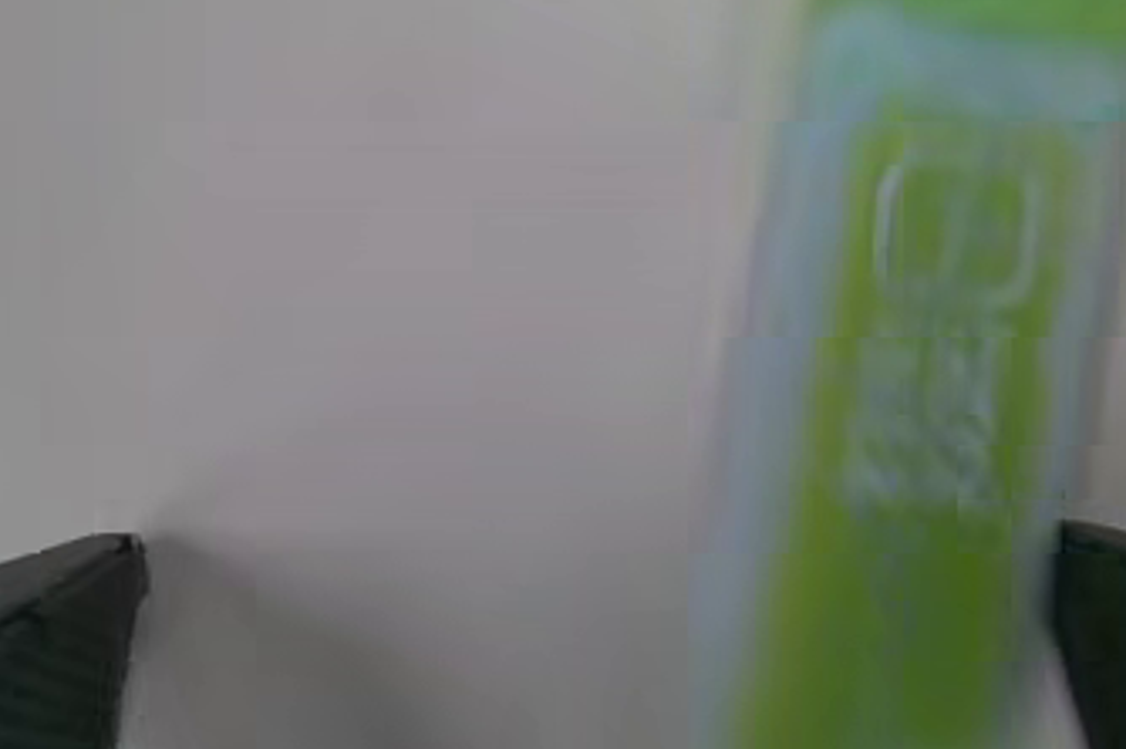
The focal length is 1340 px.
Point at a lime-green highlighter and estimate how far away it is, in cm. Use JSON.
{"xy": [911, 366], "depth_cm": 9.5}
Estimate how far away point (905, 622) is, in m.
0.090
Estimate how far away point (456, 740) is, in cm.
10.0
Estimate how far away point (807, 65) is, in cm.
9.8
